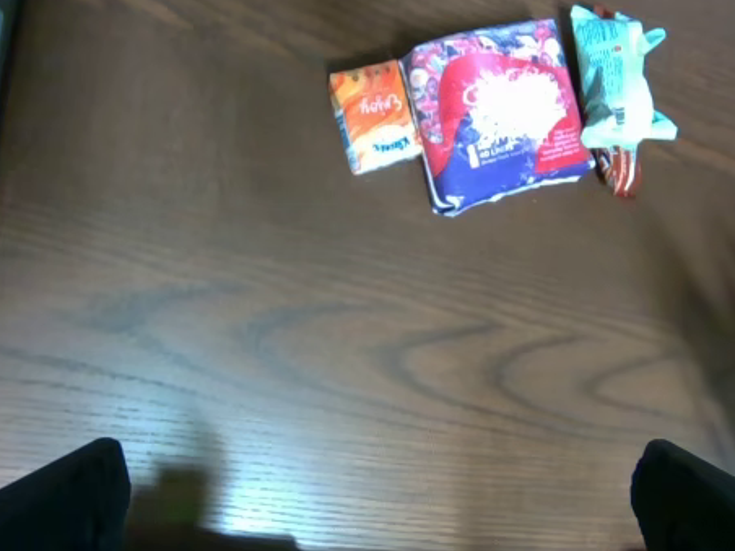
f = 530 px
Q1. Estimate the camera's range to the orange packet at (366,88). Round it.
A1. About 39 cm from the camera.

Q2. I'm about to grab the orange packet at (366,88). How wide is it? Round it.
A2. Probably around 5 cm.

